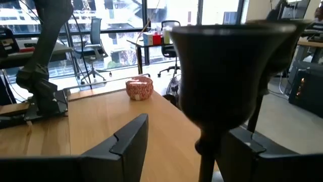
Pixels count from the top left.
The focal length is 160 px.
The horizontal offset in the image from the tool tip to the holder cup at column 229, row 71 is 12 mm to the right.
